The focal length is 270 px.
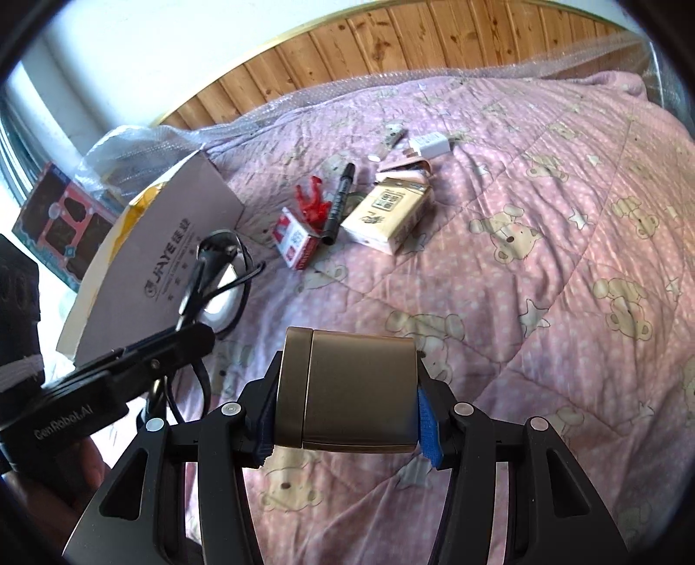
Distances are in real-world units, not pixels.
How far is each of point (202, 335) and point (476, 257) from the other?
200 mm

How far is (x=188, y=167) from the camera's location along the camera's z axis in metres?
0.275

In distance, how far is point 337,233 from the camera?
0.245 metres

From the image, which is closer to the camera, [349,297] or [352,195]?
[349,297]

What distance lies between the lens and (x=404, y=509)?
11.6 centimetres

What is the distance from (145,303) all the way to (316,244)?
0.184 meters

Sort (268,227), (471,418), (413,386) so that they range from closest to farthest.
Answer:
(471,418) < (413,386) < (268,227)

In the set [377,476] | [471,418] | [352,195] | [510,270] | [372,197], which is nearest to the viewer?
[471,418]

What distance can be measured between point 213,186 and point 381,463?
36.7 centimetres

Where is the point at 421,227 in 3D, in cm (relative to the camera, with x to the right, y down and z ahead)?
(7.1, -5.5, 23.2)

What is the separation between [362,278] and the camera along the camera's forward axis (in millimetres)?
226

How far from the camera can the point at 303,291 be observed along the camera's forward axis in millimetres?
243

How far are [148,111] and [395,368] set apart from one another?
3.255 ft

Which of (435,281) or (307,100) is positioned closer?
(435,281)

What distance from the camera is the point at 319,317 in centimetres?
22.0

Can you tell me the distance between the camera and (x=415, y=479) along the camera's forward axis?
0.127m

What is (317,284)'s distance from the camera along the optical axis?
241 millimetres

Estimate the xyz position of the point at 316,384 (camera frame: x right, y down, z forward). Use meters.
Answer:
(-0.010, 0.035, 0.092)

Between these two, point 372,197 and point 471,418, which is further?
point 372,197

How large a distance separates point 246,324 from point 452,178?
0.261 m

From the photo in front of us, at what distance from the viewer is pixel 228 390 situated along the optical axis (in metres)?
0.212

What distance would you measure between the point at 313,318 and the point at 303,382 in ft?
0.429

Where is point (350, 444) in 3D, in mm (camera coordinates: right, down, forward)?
(2, 55, 83)
